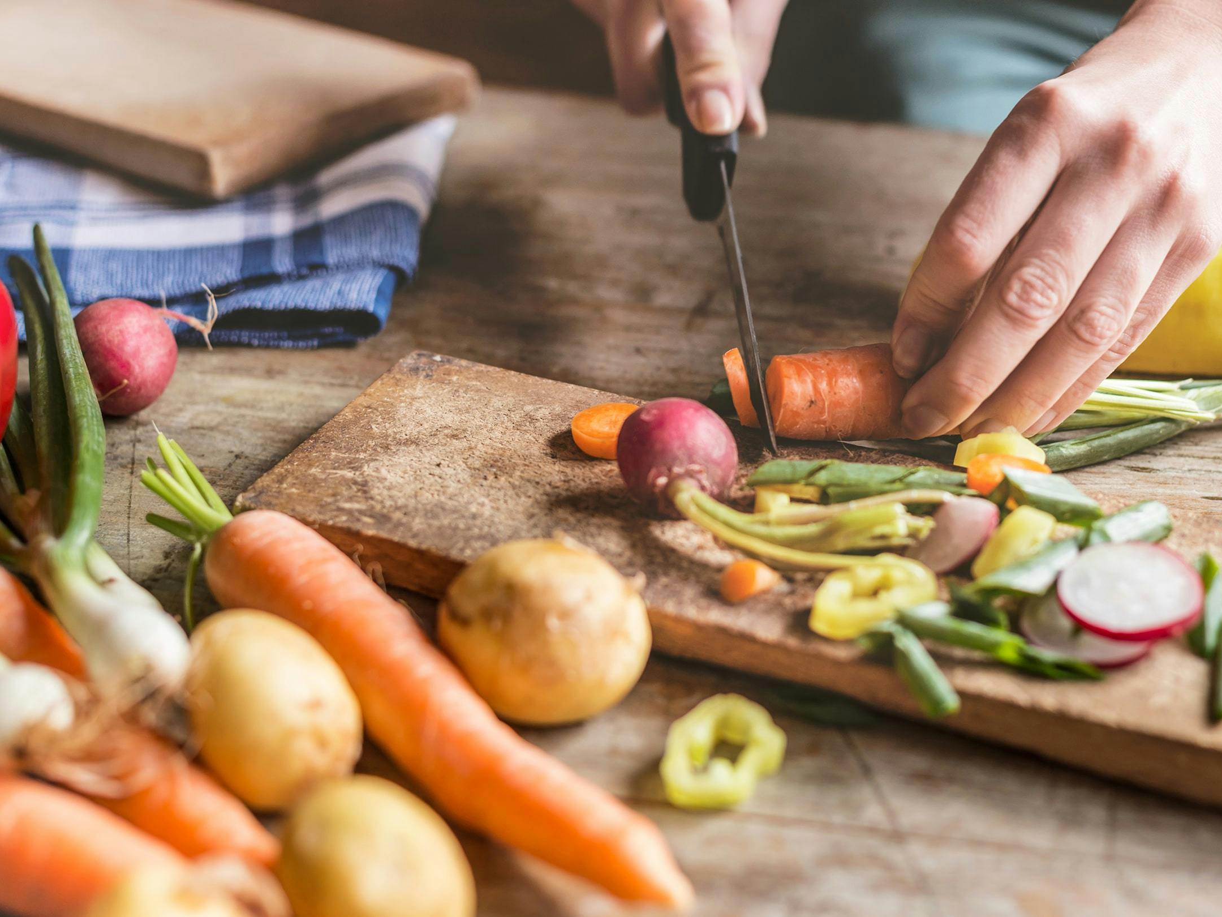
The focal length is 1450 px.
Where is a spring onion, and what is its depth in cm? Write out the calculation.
Pixel: (71, 514)
Opposite edges: (12, 260), (144, 720)
Span in the image = √((144 - 12)² + (720 - 260)²) = 479 px
True span ≈ 13.2 cm
Depth = focal length · true span / span in the image = 1450 · 13.2 / 479 = 40.0 cm
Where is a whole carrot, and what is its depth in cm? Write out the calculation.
Pixel: (416, 695)
Opposite edges: (147, 470), (680, 906)
Span in the image = √((680 - 147)² + (906 - 470)²) = 689 px
True span ≈ 17.5 cm
Depth = focal length · true span / span in the image = 1450 · 17.5 / 689 = 36.8 cm
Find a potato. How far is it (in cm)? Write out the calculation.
Pixel: (545, 630)
Opposite edges: (442, 599), (644, 661)
Span in the image = √((644 - 442)² + (661 - 599)²) = 211 px
True span ≈ 5.5 cm
Depth = focal length · true span / span in the image = 1450 · 5.5 / 211 = 37.8 cm
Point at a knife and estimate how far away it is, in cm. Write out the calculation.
Pixel: (718, 208)
Opposite edges: (666, 38), (776, 449)
Span in the image = √((776 - 666)² + (449 - 38)²) = 425 px
True span ≈ 14.2 cm
Depth = focal length · true span / span in the image = 1450 · 14.2 / 425 = 48.4 cm
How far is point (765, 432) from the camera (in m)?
0.50
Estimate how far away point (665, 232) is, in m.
0.66
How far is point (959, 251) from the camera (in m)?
0.45
